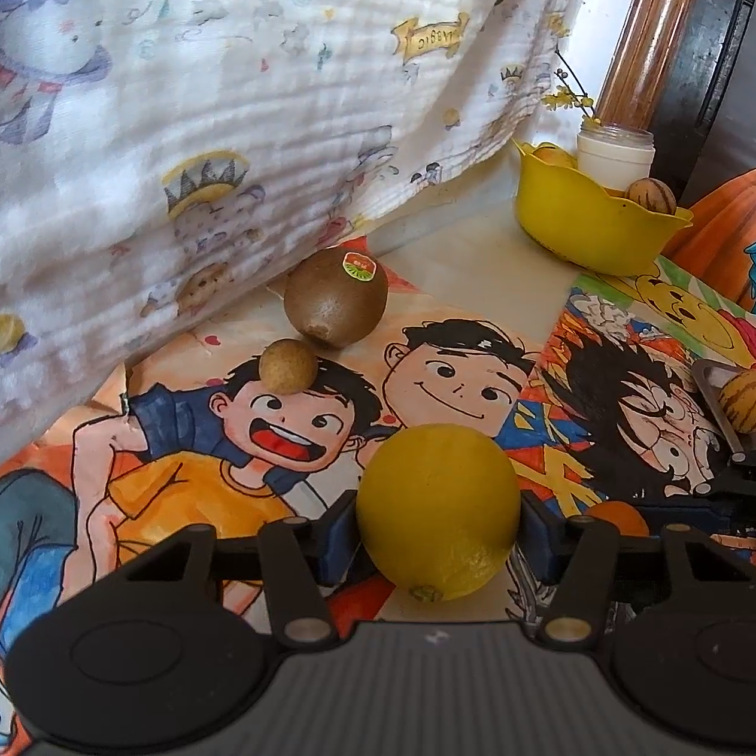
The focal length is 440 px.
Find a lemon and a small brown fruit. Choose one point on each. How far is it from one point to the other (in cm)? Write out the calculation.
Lemon: at (439, 495), depth ≈ 12.3 cm
Small brown fruit: at (289, 363), depth ≈ 19.4 cm
Gap across the image ≈ 8.0 cm
Depth gap = 19.4 - 12.3 = 7.1 cm
Distance = sqrt(gap across the image^2 + depth gap^2) = sqrt(8.0^2 + 7.1^2) = 10.7 cm
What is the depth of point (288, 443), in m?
0.183
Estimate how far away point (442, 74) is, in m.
0.195
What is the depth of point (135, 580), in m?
0.067
